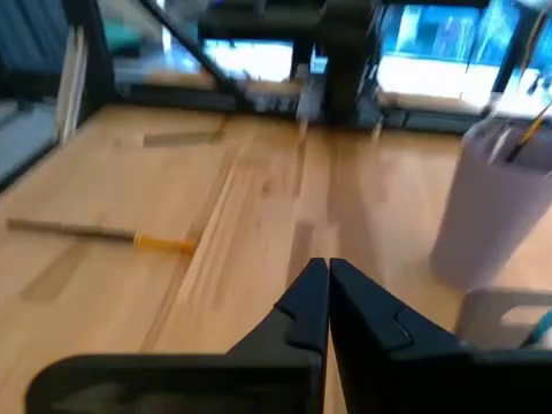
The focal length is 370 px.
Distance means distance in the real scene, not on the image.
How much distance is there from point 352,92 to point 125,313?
39.6 centimetres

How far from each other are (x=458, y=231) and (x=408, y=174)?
0.178m

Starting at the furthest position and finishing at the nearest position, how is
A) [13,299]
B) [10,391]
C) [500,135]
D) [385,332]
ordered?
[13,299], [500,135], [10,391], [385,332]

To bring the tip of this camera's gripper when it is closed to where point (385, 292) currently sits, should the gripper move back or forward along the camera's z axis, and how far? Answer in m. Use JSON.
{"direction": "back", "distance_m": 0.030}

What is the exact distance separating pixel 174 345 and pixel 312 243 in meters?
0.155

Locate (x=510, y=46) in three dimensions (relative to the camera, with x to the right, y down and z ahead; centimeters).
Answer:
(138.1, -94.7, 211.1)

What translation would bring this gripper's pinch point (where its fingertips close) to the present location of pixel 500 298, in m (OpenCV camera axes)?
(0.122, 0.038, 0.113)

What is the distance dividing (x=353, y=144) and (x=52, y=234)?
37.2cm

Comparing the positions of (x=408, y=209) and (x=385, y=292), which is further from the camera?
(x=408, y=209)

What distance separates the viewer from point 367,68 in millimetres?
495

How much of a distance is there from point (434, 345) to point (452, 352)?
20mm

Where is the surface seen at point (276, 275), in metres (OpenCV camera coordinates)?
(0.001, 0.061, 0.333)

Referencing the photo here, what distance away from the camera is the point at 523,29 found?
1.956m

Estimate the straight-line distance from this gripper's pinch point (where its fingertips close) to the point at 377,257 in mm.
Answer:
258

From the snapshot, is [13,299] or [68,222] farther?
[68,222]

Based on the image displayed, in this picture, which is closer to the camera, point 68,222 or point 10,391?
point 10,391

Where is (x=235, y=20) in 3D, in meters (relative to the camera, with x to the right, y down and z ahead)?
(-0.084, -0.388, 0.779)

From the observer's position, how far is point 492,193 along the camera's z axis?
0.844 ft

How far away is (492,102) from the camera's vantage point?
62.0 cm

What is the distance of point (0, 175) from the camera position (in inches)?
17.27

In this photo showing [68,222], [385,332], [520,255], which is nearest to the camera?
[385,332]

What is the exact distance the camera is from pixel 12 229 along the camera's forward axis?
0.371m

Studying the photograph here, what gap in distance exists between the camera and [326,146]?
0.510m

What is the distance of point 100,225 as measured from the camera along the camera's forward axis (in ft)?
1.240

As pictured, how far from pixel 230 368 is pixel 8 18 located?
9.531ft

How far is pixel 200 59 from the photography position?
0.522 m

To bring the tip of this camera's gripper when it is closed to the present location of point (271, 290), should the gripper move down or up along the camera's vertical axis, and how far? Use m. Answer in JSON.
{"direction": "down", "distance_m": 0.053}
